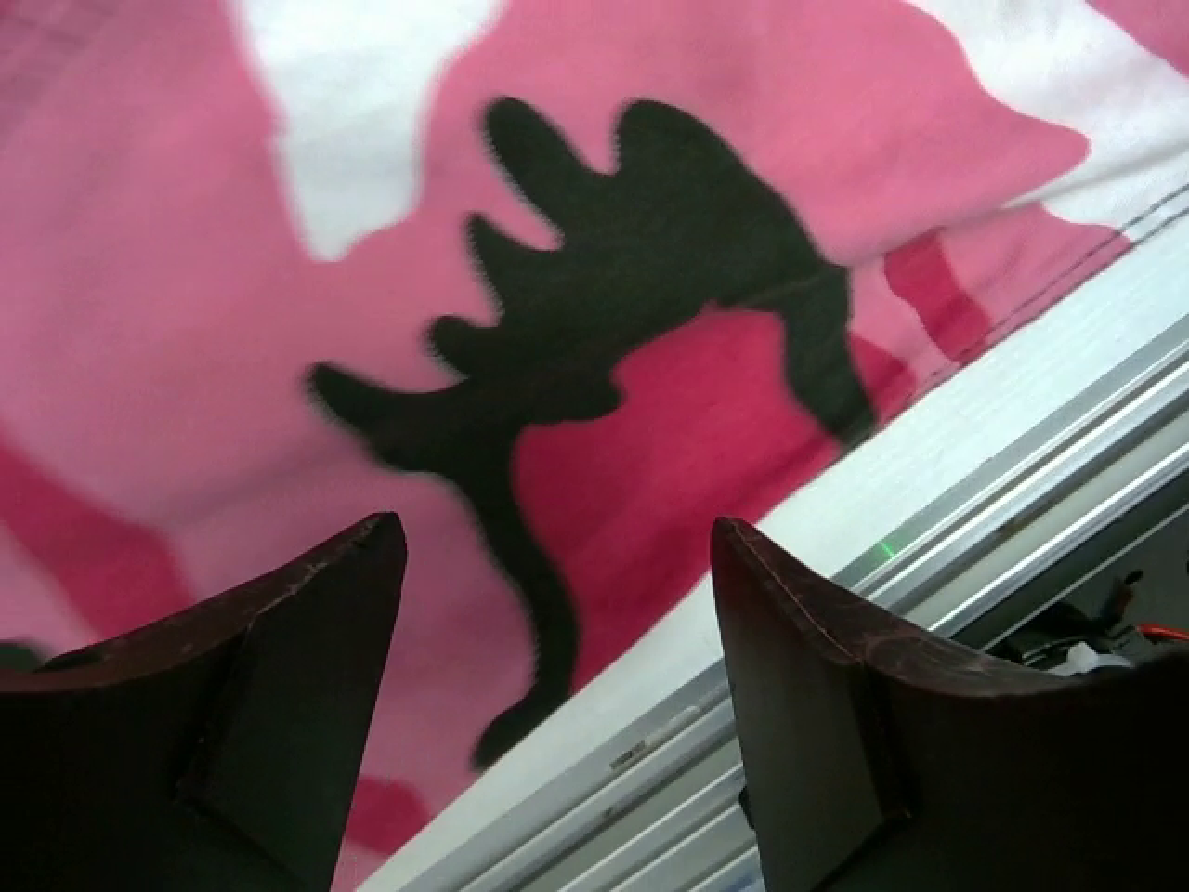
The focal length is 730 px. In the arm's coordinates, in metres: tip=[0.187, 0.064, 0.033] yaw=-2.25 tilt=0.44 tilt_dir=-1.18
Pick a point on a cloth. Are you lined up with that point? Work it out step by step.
Cloth: pixel (614, 298)
Going straight down, the gripper lands at: (533, 472)
Offset right in the image: about 0.018 m
Offset up in the image: about 0.041 m
Image right, in the arm's axes = (cos(yaw), sin(yaw)) = (cos(-2.25), sin(-2.25)) = (-0.628, -0.778)
Image up, in the arm's axes = (-sin(yaw), cos(yaw)) = (0.778, -0.628)
Move = offset right * image right + offset up * image up = 0.018 * (-0.628, -0.778) + 0.041 * (0.778, -0.628) = (0.021, -0.040) m
Goal = tip + move = (0.187, 0.064) + (0.021, -0.040) = (0.208, 0.024) m
Distance to move = sqrt(0.021^2 + (-0.040)^2) = 0.045 m
Lined up (within 0.02 m)? 0.045 >= 0.02, so no
